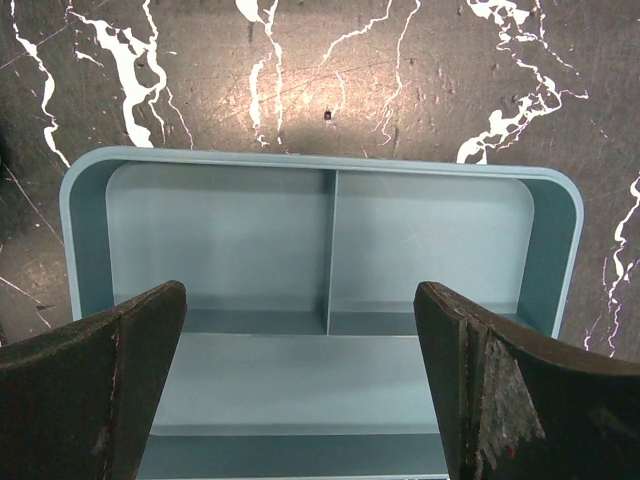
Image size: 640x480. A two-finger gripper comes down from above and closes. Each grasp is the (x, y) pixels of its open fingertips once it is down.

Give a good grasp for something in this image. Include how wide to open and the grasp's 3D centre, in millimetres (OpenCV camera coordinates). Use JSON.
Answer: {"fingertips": [[333, 192], [338, 127]], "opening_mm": 28, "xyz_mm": [7, -37, 174]}

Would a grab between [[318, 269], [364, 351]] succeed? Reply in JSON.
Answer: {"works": false, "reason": "blocked"}

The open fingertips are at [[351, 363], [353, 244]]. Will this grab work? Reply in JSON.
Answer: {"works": true}

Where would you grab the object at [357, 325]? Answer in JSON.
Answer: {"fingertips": [[302, 344], [305, 263]]}

